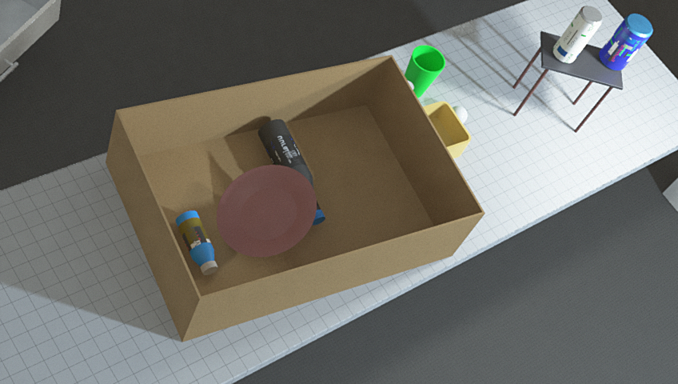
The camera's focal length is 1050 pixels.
the can at (625, 42) camera depth:
2.2 metres
deeper of the plate at (266, 210) and the cup at (424, 68):
The cup
distance the spot at pixel (139, 34) to the can at (625, 42):
1.4 metres
